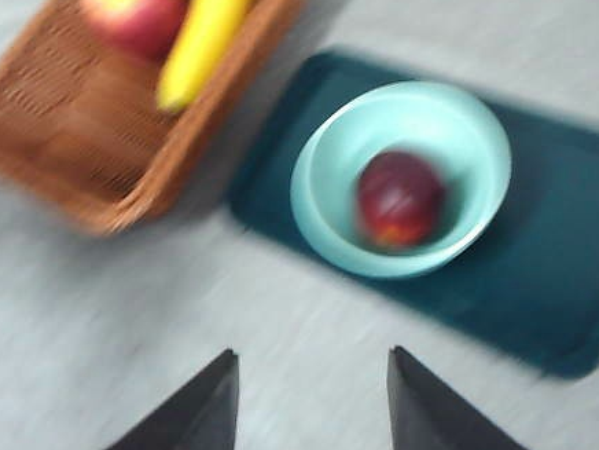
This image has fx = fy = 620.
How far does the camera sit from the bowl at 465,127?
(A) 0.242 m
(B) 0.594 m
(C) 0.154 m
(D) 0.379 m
(D) 0.379 m
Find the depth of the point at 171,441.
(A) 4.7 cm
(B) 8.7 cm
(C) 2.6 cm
(B) 8.7 cm
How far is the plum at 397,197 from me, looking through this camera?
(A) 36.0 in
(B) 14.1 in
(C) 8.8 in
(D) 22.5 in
(B) 14.1 in
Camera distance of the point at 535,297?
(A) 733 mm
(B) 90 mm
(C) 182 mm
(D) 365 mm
(D) 365 mm
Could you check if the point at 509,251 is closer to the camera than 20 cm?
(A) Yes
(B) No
(B) No
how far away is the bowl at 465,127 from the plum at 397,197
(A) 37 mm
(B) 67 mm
(B) 67 mm
